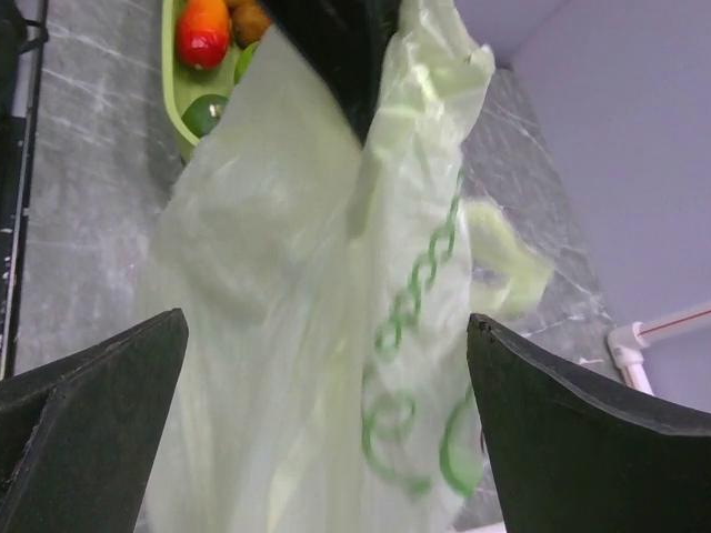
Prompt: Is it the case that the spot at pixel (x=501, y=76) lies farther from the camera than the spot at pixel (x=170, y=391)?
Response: Yes.

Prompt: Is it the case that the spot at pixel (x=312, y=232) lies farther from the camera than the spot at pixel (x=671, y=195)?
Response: No.

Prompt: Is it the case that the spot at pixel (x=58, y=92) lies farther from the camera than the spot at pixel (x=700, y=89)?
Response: No.

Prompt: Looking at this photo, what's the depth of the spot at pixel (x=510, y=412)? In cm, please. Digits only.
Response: 11.3

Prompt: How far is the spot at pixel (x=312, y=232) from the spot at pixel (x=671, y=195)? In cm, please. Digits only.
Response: 62.1

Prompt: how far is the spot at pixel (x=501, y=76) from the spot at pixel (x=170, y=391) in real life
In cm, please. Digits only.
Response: 82.5

